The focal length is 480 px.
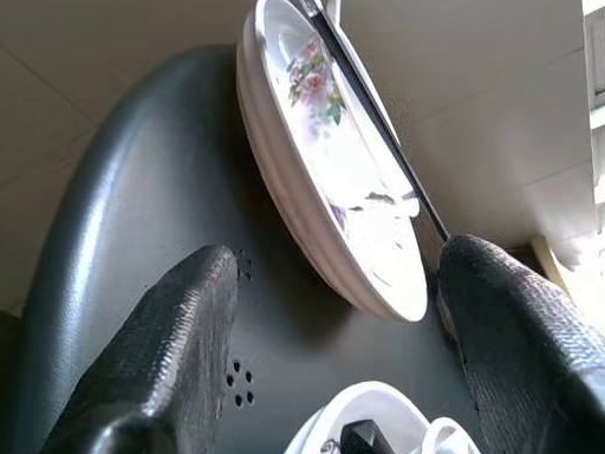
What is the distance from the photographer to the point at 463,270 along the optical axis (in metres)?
0.088

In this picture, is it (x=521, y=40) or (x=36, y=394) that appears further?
(x=521, y=40)

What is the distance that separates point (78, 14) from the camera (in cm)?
40.1

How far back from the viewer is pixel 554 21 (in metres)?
0.463

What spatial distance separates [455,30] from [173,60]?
0.324 m

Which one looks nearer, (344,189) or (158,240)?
(158,240)

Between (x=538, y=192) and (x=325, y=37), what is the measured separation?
610mm

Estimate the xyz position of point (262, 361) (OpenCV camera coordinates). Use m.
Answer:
(-0.017, 0.056, 0.199)

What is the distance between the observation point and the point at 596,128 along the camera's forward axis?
697 mm

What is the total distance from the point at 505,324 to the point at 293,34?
23.7cm

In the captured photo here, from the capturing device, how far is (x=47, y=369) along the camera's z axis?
12.1 centimetres

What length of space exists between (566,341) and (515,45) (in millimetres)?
496

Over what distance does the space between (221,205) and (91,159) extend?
6.1cm

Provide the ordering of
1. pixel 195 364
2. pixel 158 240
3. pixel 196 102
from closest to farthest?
pixel 195 364, pixel 158 240, pixel 196 102

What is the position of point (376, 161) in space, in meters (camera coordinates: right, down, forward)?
(0.039, -0.034, 0.252)

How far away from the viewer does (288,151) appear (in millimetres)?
212

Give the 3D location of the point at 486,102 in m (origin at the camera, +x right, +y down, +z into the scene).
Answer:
(0.208, -0.141, 0.540)

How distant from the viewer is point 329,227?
0.715 feet

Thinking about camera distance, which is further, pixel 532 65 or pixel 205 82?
pixel 532 65

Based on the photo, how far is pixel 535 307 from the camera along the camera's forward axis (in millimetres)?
68

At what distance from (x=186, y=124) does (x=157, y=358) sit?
168 millimetres

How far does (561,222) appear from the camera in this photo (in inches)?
31.60

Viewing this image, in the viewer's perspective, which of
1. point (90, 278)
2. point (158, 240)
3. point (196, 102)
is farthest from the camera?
point (196, 102)
